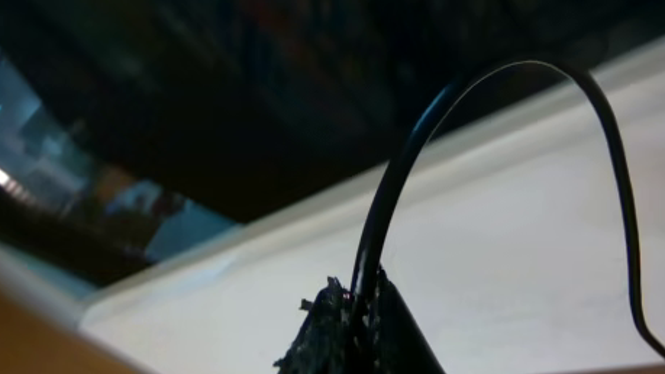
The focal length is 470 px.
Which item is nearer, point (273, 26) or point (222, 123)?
point (273, 26)

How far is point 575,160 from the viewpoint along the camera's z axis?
1.257 feet

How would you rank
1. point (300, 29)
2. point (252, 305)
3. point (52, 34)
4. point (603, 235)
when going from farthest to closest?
point (52, 34)
point (300, 29)
point (252, 305)
point (603, 235)

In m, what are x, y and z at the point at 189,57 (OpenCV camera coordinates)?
(-0.355, -0.322, 1.157)

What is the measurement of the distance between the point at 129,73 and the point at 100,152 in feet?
1.12

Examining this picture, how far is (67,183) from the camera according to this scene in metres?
1.43

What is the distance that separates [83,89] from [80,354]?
0.73 metres

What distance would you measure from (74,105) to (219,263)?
0.96 metres

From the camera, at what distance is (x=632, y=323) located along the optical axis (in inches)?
20.03

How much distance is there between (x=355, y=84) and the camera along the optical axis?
108.2 centimetres

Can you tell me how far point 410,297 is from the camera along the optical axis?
1.872 ft

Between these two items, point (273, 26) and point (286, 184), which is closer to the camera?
point (273, 26)

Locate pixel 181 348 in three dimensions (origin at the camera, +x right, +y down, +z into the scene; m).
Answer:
(-0.265, 0.284, 0.855)

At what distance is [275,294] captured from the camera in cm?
64.6

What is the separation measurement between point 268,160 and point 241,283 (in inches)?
26.80

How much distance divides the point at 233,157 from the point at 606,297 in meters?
1.03

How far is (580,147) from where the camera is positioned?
0.38 m

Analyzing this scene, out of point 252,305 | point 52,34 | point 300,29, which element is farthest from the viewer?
point 52,34

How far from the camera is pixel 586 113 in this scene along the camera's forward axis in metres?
0.36

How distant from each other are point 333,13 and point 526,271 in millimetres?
709

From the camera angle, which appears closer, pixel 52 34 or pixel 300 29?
pixel 300 29

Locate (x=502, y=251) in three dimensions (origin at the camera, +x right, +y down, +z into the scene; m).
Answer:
(0.173, 0.066, 0.479)

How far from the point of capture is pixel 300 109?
1.17m
